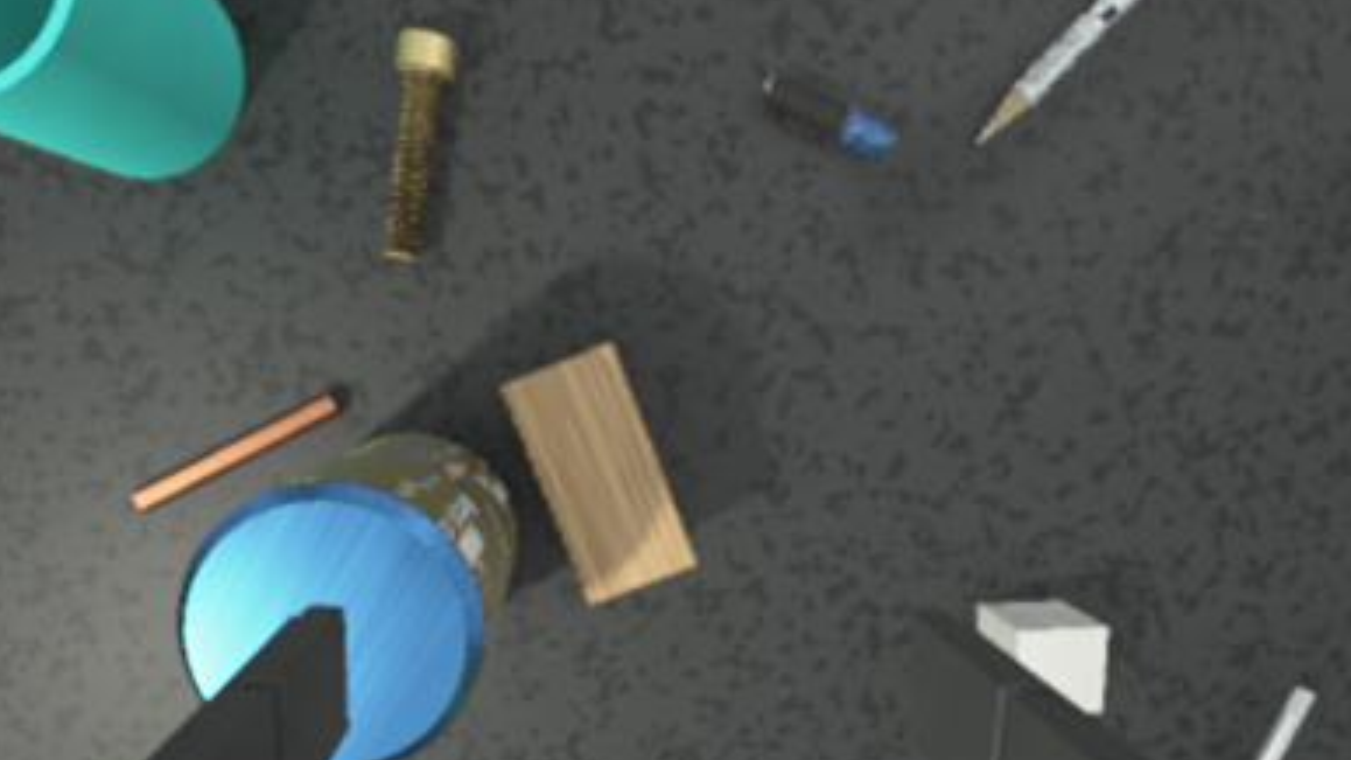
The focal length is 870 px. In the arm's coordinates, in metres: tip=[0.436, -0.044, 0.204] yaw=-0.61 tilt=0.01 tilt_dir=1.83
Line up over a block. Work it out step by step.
Block: pixel (600, 474)
Going straight down, the gripper lands at: (610, 526)
Gap right in the image: about -0.003 m
Gap up in the image: about 0.017 m
Image right, in the arm's axes = (cos(yaw), sin(yaw)) = (cos(-0.61), sin(-0.61)) = (0.820, -0.573)
Image up, in the arm's axes = (-sin(yaw), cos(yaw)) = (0.573, 0.820)
Move = gap right * image right + gap up * image up = -0.003 * (0.820, -0.573) + 0.017 * (0.573, 0.820) = (0.007, 0.016) m
Goal = tip + move = (0.436, -0.044) + (0.007, 0.016) = (0.443, -0.028) m
Distance to move = sqrt(0.007^2 + 0.016^2) = 0.017 m
Already lined up (within 0.02 m)? 0.017 < 0.02, so yes
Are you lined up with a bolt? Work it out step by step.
Bolt: pixel (418, 131)
Going straight down, the gripper lands at: (610, 526)
Gap right in the image: about -0.062 m
Gap up in the image: about 0.122 m
Image right, in the arm's axes = (cos(yaw), sin(yaw)) = (cos(-0.61), sin(-0.61)) = (0.820, -0.573)
Image up, in the arm's axes = (-sin(yaw), cos(yaw)) = (0.573, 0.820)
Move = gap right * image right + gap up * image up = -0.062 * (0.820, -0.573) + 0.122 * (0.573, 0.820) = (0.019, 0.136) m
Goal = tip + move = (0.436, -0.044) + (0.019, 0.136) = (0.455, 0.092) m
Distance to move = sqrt(0.019^2 + 0.136^2) = 0.137 m
Lined up (within 0.02 m)? 0.137 >= 0.02, so no
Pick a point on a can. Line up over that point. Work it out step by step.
Can: pixel (372, 565)
Going straight down, the gripper lands at: (610, 526)
Gap right in the image: about -0.057 m
Gap up in the image: about 0.005 m, ignoring height (the point only appears below the landing spot because of the viewpoint)
Image right, in the arm's axes = (cos(yaw), sin(yaw)) = (cos(-0.61), sin(-0.61)) = (0.820, -0.573)
Image up, in the arm's axes = (-sin(yaw), cos(yaw)) = (0.573, 0.820)
Move = gap right * image right + gap up * image up = -0.057 * (0.820, -0.573) + 0.005 * (0.573, 0.820) = (-0.044, 0.037) m
Goal = tip + move = (0.436, -0.044) + (-0.044, 0.037) = (0.392, -0.007) m
Distance to move = sqrt((-0.044)^2 + 0.037^2) = 0.057 m
Already lined up (within 0.02 m)? 0.057 >= 0.02, so no
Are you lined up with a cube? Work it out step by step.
Cube: pixel (1051, 646)
Going straight down, the gripper lands at: (610, 526)
Gap right in the image: about 0.150 m
Gap up in the image: about -0.042 m
Image right, in the arm's axes = (cos(yaw), sin(yaw)) = (cos(-0.61), sin(-0.61)) = (0.820, -0.573)
Image up, in the arm's axes = (-sin(yaw), cos(yaw)) = (0.573, 0.820)
Move = gap right * image right + gap up * image up = 0.150 * (0.820, -0.573) + (-0.042) * (0.573, 0.820) = (0.099, -0.120) m
Goal = tip + move = (0.436, -0.044) + (0.099, -0.120) = (0.535, -0.164) m
Distance to move = sqrt(0.099^2 + (-0.120)^2) = 0.156 m
Lined up (within 0.02 m)? 0.156 >= 0.02, so no
